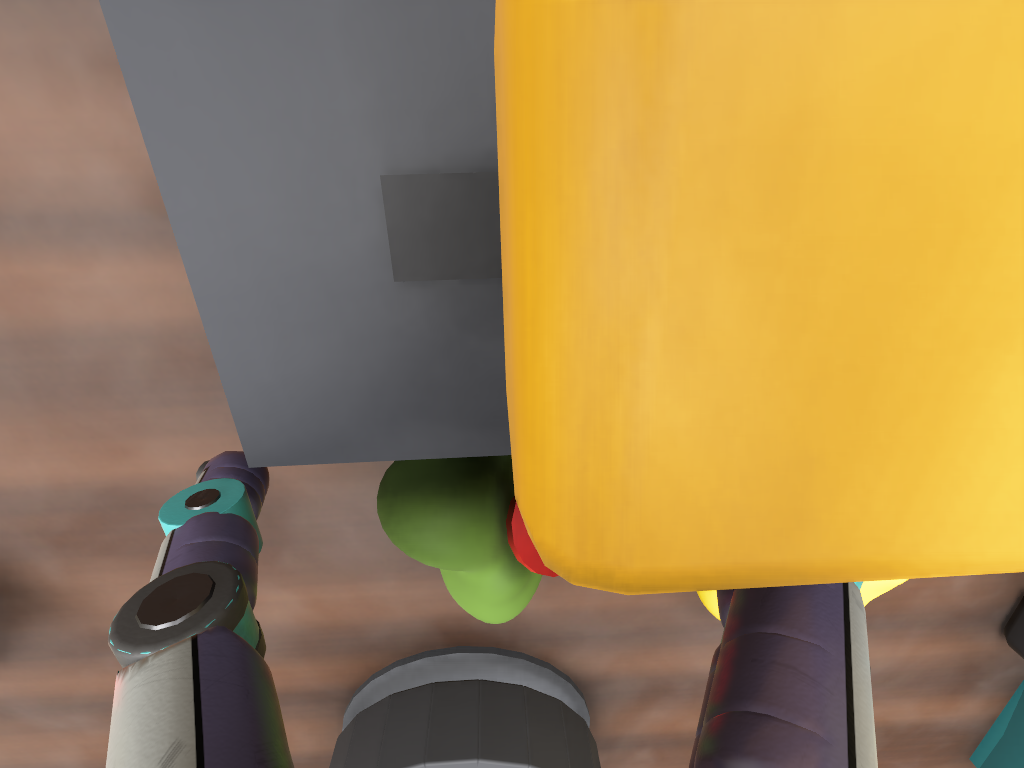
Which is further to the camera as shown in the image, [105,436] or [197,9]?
[105,436]

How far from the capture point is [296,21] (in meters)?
0.062

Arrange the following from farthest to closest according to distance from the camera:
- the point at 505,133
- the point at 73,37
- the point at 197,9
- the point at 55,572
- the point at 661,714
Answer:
1. the point at 661,714
2. the point at 55,572
3. the point at 73,37
4. the point at 197,9
5. the point at 505,133

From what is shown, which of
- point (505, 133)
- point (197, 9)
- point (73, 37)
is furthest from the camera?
point (73, 37)

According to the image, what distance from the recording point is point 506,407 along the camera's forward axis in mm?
88

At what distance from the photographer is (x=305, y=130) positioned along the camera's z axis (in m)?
0.067

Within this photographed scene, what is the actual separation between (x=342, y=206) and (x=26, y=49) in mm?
100

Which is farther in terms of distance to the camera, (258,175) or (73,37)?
(73,37)

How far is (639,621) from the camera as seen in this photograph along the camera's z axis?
0.188 m

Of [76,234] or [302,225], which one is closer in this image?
[302,225]

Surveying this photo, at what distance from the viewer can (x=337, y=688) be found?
0.647ft

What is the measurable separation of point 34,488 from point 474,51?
0.193 metres

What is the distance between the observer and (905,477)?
0.029 meters

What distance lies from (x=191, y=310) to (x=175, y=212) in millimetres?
68

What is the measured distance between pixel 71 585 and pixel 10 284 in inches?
4.51

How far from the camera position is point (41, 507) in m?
0.152

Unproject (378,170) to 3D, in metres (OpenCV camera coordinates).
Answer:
(-0.021, -0.034, 0.070)

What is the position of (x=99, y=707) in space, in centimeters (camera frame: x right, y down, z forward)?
(-18.0, 14.1, 19.5)

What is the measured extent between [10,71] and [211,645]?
13.7 cm

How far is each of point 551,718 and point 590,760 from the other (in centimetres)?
2.3

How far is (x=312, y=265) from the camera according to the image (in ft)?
0.248

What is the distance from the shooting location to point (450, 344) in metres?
0.082

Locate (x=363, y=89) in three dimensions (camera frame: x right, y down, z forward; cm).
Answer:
(-2.2, -4.3, 6.6)
